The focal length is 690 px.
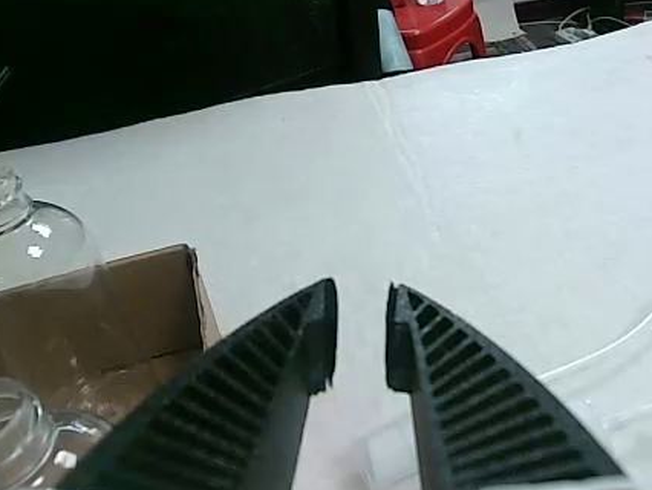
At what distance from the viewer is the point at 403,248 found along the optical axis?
12.75 inches

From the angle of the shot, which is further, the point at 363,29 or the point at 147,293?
the point at 363,29

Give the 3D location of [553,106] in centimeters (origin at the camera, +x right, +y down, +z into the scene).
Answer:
(13.5, -8.2, 39.7)

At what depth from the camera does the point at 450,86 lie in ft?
1.428

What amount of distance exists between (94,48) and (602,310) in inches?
18.05

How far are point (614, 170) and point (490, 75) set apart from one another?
0.128m

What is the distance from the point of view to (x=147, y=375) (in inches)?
11.35

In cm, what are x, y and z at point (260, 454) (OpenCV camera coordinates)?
(-0.8, 2.8, 9.5)

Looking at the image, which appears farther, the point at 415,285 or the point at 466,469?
the point at 415,285

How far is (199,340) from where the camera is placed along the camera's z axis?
29.4cm

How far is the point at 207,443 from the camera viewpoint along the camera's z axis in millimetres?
94

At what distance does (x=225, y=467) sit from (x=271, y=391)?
0.053ft

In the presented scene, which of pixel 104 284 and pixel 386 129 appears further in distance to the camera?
pixel 386 129

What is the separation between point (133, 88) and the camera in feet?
1.986

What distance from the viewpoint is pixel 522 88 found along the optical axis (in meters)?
0.419

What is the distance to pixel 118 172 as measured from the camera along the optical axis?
422 millimetres

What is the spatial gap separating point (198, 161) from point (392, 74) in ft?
1.018

